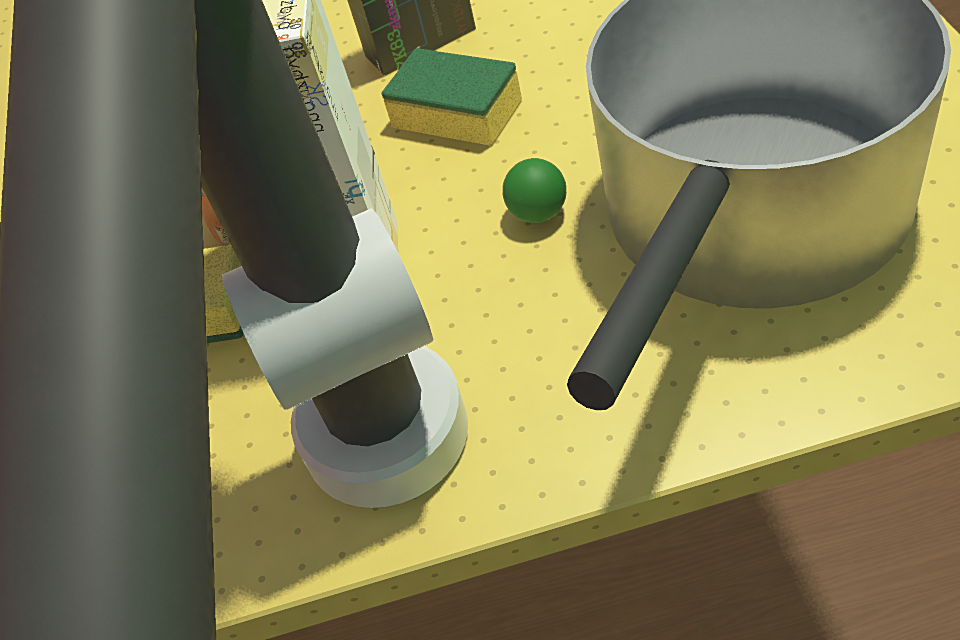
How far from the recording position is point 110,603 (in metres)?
0.239

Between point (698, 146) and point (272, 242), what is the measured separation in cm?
35.8

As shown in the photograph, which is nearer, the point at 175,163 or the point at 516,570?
the point at 175,163

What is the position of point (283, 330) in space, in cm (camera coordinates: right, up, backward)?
(-9.1, -0.5, -47.7)

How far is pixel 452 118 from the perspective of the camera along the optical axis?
0.748 metres

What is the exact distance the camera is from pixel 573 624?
1.468 m

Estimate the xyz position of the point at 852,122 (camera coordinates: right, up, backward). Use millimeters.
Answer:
(251, 133, -695)

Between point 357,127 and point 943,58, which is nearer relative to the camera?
point 943,58

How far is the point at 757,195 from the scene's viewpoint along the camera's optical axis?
0.542 meters

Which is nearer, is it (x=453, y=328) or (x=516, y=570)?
(x=453, y=328)

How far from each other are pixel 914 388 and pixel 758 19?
27.0 centimetres

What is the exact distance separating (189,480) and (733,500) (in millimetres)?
1375

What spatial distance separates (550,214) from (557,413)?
0.486 feet

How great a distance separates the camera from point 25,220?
28.4 cm

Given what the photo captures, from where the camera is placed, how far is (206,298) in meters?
0.658

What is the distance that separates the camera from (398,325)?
492mm

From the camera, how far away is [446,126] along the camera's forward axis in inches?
29.82
